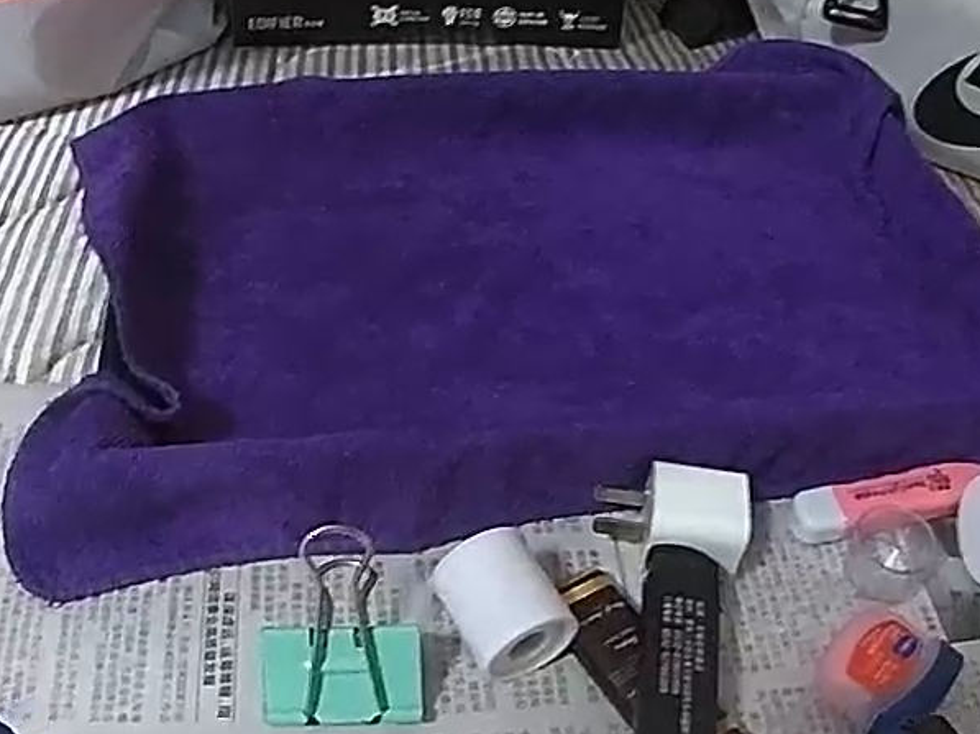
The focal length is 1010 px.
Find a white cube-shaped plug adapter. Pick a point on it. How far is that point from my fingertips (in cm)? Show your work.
Where the fingertips would meet: pixel (446, 695), depth ≈ 13.1 cm
White cube-shaped plug adapter: pixel (691, 516), depth ≈ 27.7 cm
Forward = object depth − fingertip depth = 27.7 − 13.1 = 14.6 cm
Right of the fingertips ≈ 6.9 cm
Down from the fingertips ≈ -1.1 cm
Distance = √(forward² + right² + down²) = √(14.6² + 6.9² + (-1.1)²) = 16.2 cm
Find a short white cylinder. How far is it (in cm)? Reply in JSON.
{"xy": [503, 600], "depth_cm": 25.6}
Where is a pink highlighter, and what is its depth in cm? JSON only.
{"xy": [872, 501], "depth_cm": 29.9}
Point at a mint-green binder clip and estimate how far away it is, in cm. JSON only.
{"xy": [343, 667], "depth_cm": 25.6}
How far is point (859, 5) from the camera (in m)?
0.42
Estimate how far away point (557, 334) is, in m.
0.36
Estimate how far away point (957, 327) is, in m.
0.36
